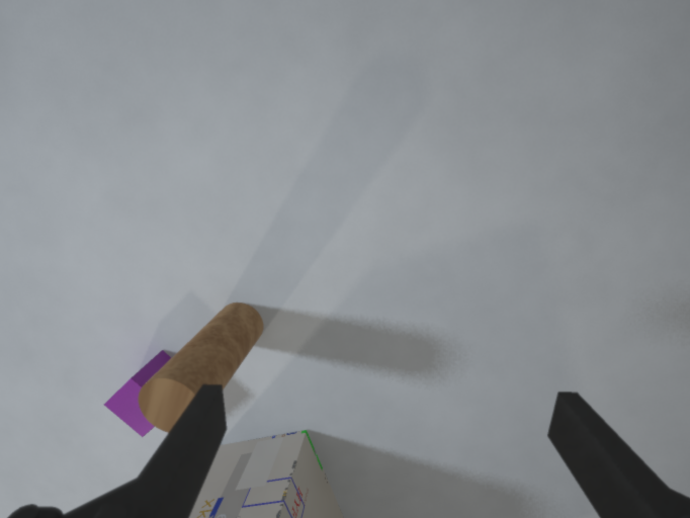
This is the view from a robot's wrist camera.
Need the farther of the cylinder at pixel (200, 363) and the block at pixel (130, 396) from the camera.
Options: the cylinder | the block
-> the block
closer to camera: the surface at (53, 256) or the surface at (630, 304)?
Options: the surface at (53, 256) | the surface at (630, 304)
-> the surface at (630, 304)
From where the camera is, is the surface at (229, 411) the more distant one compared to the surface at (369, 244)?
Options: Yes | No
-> Yes
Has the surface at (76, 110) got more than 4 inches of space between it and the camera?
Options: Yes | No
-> Yes
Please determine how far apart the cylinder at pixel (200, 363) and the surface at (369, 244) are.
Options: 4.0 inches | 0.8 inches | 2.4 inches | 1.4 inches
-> 4.0 inches
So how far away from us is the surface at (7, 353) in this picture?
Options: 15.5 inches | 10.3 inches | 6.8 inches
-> 10.3 inches
